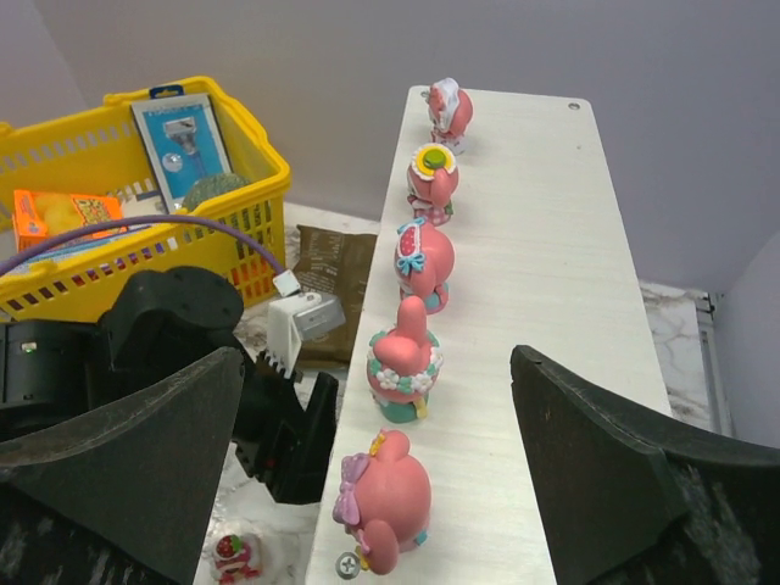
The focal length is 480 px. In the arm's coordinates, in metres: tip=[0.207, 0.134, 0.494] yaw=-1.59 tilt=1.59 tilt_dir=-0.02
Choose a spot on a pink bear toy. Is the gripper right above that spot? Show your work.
Pink bear toy: at (383, 502)
Spot straight below the gripper: (378, 462)
Gap right in the picture: about 0.002 m
Gap up in the picture: about -0.017 m
Picture right, in the arm's axes = (cos(yaw), sin(yaw)) = (cos(-1.59), sin(-1.59)) = (-0.019, -1.000)
Picture up, in the arm's axes = (-sin(yaw), cos(yaw)) = (1.000, -0.019)
Move = gap right * picture right + gap up * picture up = 0.002 * (-0.019, -1.000) + (-0.017) * (1.000, -0.019) = (-0.017, -0.002) m
New position = tip + move = (0.207, 0.134) + (-0.017, -0.002) = (0.190, 0.132) m
Length of the move = sqrt((-0.017)^2 + (-0.002)^2) = 0.017 m
Lined up (within 0.02 m)? 0.017 < 0.02, so yes
